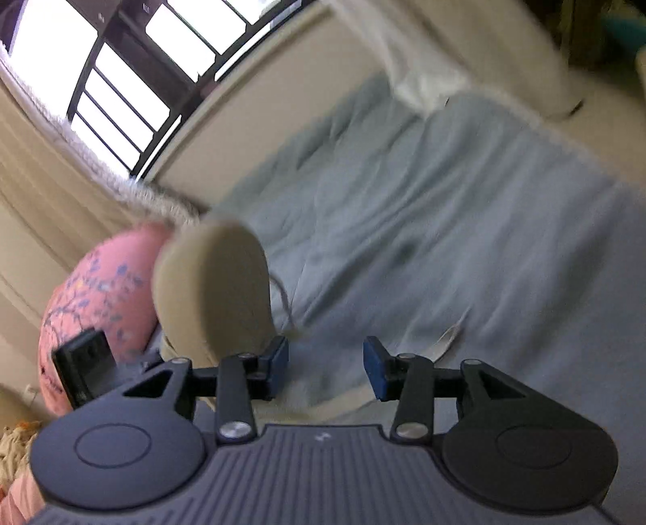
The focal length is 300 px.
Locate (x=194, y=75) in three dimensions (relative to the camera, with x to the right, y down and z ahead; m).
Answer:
(-0.387, -0.591, 0.699)

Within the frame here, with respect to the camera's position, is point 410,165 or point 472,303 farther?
point 410,165

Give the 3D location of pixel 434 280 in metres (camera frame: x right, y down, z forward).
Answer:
(0.096, 0.007, 0.249)

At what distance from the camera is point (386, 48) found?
0.42 m

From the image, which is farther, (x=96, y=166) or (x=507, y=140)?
(x=96, y=166)

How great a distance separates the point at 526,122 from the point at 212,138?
0.80 meters

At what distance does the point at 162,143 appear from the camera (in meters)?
0.86

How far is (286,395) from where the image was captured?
0.895 ft

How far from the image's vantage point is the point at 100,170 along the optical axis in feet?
2.67

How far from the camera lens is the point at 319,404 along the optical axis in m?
0.24

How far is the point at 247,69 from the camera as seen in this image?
609 mm

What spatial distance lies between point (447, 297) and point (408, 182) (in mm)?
190

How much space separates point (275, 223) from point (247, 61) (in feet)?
1.43

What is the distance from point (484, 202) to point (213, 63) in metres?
0.80

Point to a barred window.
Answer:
(121, 89)

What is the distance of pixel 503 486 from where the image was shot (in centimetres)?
3.7

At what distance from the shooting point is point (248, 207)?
2.657 feet

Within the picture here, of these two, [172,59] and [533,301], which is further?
[172,59]
